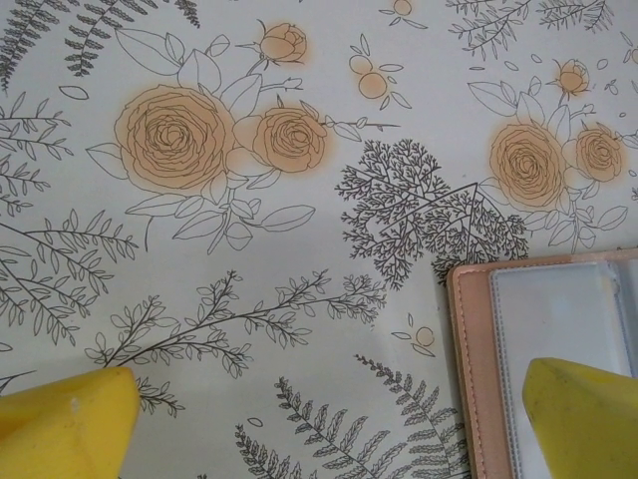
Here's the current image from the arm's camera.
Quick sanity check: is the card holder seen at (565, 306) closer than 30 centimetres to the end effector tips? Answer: yes
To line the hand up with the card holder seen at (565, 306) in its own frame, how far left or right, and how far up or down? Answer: 9.9 centimetres to the right / 2.3 centimetres down
